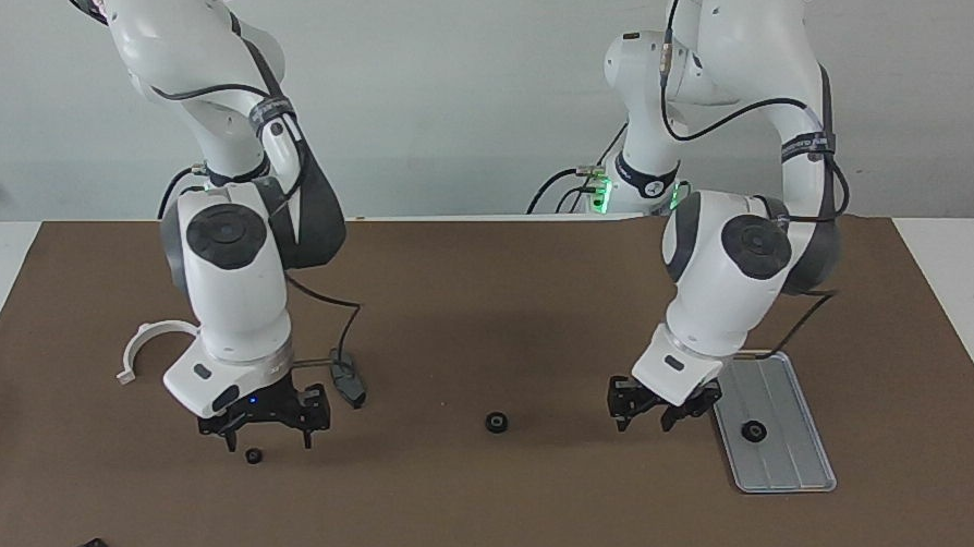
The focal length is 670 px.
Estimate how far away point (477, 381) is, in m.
1.034
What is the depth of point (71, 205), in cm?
199.4
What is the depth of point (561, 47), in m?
1.658
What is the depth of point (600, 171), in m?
1.428
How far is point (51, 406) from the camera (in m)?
0.995
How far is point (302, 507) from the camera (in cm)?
91.1
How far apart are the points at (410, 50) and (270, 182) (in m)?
1.124
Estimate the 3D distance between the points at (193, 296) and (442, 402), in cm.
48.1
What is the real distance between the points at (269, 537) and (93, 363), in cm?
42.0
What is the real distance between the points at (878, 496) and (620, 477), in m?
0.362
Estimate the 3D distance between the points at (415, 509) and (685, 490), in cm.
37.9
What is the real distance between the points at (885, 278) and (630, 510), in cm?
67.7
